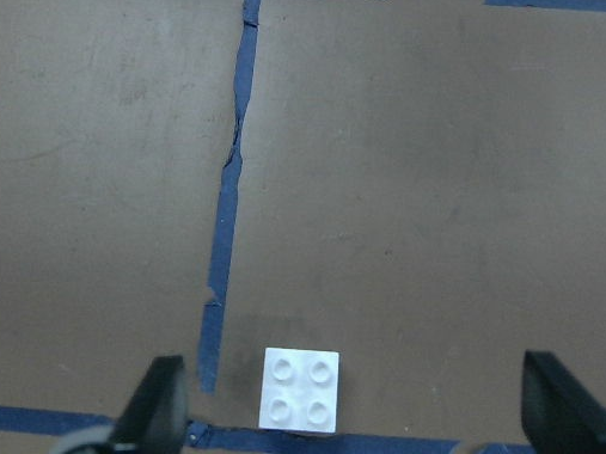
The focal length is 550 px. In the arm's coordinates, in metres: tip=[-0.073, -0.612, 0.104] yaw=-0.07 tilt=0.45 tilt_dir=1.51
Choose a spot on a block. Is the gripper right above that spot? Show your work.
Block: pixel (300, 379)
Where the gripper would land: (341, 372)
Error right in the picture ≈ -0.018 m
Error up in the picture ≈ -0.002 m
Picture right, in the arm's axes = (cos(yaw), sin(yaw)) = (cos(-0.07), sin(-0.07)) = (0.998, -0.070)
Picture up, in the arm's axes = (-sin(yaw), cos(yaw)) = (0.070, 0.998)
Move = error right × picture right + error up × picture up = -0.018 × (0.998, -0.070) + (-0.002) × (0.070, 0.998) = (-0.018, -0.001) m
New position = tip + move = (-0.073, -0.612) + (-0.018, -0.001) = (-0.091, -0.613) m
Distance to move = √((-0.018)² + (-0.001)²) = 0.018 m
Lined up (within 0.02 m)? 0.018 < 0.02, so yes
